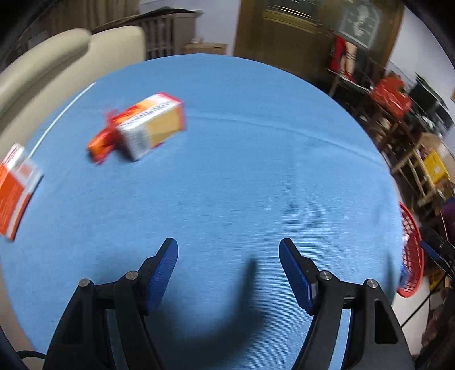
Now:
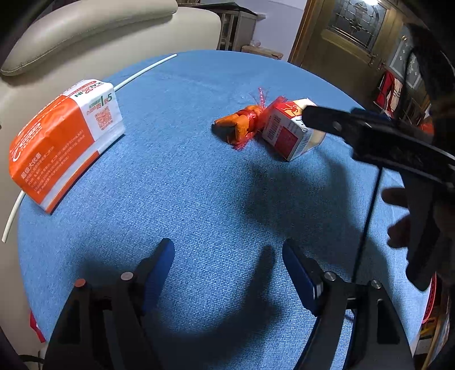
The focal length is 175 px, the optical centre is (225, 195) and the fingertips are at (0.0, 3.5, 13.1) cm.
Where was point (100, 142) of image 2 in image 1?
[28, 189]
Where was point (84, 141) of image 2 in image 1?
[18, 189]
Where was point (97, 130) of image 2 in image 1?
[23, 180]
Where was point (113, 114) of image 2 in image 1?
[30, 166]
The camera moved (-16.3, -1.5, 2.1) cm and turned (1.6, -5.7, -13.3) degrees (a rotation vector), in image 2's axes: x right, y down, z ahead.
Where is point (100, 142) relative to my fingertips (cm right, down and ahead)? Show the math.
In image 1: (28, 189)
Lens distortion: too large to triangulate
Depth ~ 12.9 cm
Right of the camera ~ -11.9 cm
Down from the camera ~ -5.1 cm
From the fingertips = (right, down, depth) - fingertips = (-11.9, -5.1, 12.9) - (0.0, 3.5, 13.1) = (-11.9, -8.6, -0.2) cm
Would closing now pinch that exact spot? no
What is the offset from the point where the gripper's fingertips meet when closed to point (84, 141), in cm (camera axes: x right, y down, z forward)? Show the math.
In image 1: (18, 189)
Lens distortion: too large to triangulate
Depth ~ 11.1 cm
Right of the camera ~ -12.5 cm
Down from the camera ~ -4.7 cm
From the fingertips = (right, down, depth) - fingertips = (-12.5, -4.7, 11.1) - (0.0, 3.5, 13.1) = (-12.5, -8.2, -2.0) cm
Would closing now pinch that exact spot? no
